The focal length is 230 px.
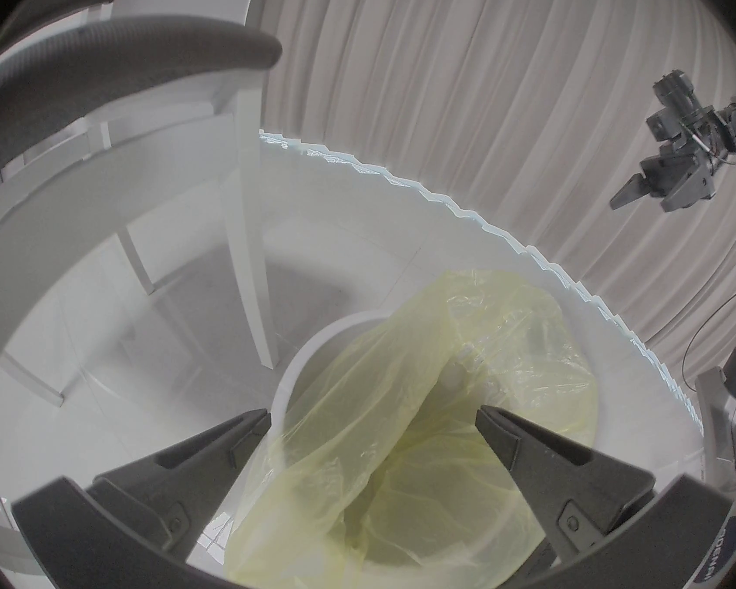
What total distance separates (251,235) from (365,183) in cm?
106.3

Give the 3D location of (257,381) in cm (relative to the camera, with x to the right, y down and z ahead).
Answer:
(-20.0, 15.7, 36.7)

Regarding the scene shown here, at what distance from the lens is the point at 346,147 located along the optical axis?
1.255 m

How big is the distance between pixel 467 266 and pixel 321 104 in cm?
128.3

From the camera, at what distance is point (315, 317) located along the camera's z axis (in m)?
0.495

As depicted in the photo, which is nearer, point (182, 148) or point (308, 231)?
point (182, 148)

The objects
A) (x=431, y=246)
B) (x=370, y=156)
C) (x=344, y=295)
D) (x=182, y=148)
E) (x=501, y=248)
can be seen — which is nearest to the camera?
(x=182, y=148)

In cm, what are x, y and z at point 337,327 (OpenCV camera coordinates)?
(-2.8, 3.1, 20.8)

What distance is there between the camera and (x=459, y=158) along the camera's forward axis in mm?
1037

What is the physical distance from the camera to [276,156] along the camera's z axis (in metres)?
1.138

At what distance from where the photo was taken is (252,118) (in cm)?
12.7

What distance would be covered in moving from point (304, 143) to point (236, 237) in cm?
149.7

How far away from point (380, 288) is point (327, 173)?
0.823m

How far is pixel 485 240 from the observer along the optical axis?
1.033 metres

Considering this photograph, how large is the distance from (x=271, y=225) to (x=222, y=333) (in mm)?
407

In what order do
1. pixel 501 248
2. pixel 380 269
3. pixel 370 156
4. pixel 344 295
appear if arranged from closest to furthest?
pixel 344 295 < pixel 380 269 < pixel 501 248 < pixel 370 156

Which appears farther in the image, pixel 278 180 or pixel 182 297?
pixel 278 180

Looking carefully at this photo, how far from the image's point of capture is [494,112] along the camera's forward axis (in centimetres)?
81.7

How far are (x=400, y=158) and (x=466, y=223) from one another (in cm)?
51.2

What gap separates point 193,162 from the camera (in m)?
0.105

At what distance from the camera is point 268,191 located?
82.9 cm

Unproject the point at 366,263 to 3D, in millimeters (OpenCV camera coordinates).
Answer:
(-4, -91, 662)

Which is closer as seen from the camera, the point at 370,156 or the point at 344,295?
the point at 344,295
